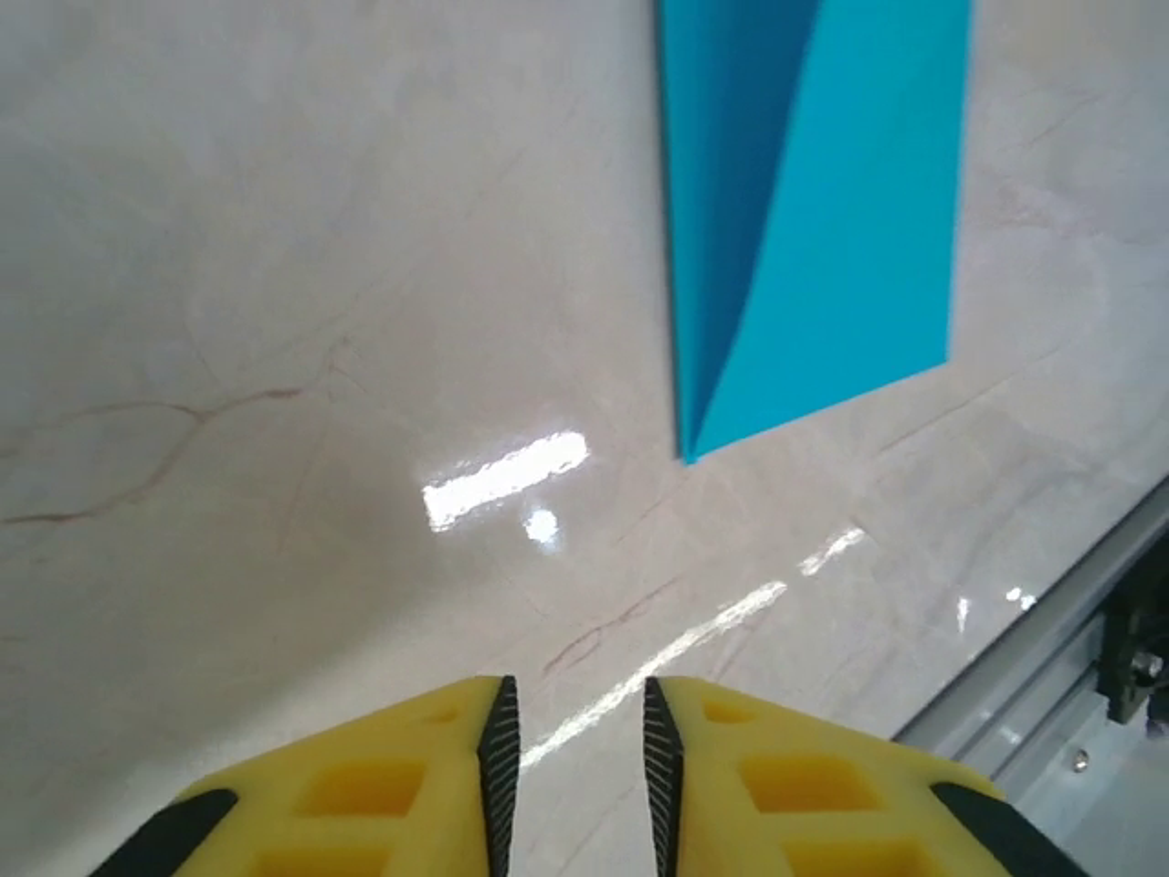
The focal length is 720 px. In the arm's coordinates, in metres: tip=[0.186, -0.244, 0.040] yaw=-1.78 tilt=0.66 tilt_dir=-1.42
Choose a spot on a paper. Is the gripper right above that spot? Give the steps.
Paper: at (824, 203)
Going straight down, the gripper lands at: (473, 626)
Error right in the picture ≈ 0.079 m
Error up in the picture ≈ 0.068 m
Picture right, in the arm's axes = (cos(yaw), sin(yaw)) = (cos(-1.78), sin(-1.78)) = (-0.208, -0.978)
Picture up, in the arm's axes = (-sin(yaw), cos(yaw)) = (0.978, -0.208)
Move = error right · picture right + error up · picture up = 0.079 · (-0.208, -0.978) + 0.068 · (0.978, -0.208) = (0.050, -0.091) m
Goal = tip + move = (0.186, -0.244) + (0.050, -0.091) = (0.236, -0.335) m
Distance to move = √(0.050² + (-0.091)²) = 0.104 m
Lined up (within 0.02 m)? 0.104 ≥ 0.02, so no
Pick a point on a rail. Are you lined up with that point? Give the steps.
Rail: at (1096, 623)
Going straight down, the gripper lands at: (473, 626)
Error right in the picture ≈ 0.289 m
Error up in the picture ≈ -0.091 m
Picture right, in the arm's axes = (cos(yaw), sin(yaw)) = (cos(-1.78), sin(-1.78)) = (-0.208, -0.978)
Picture up, in the arm's axes = (-sin(yaw), cos(yaw)) = (0.978, -0.208)
Move = error right · picture right + error up · picture up = 0.289 · (-0.208, -0.978) + (-0.091) · (0.978, -0.208) = (-0.149, -0.264) m
Goal = tip + move = (0.186, -0.244) + (-0.149, -0.264) = (0.037, -0.508) m
Distance to move = √((-0.149)² + (-0.264)²) = 0.303 m
Lined up (within 0.02 m)? 0.303 ≥ 0.02, so no
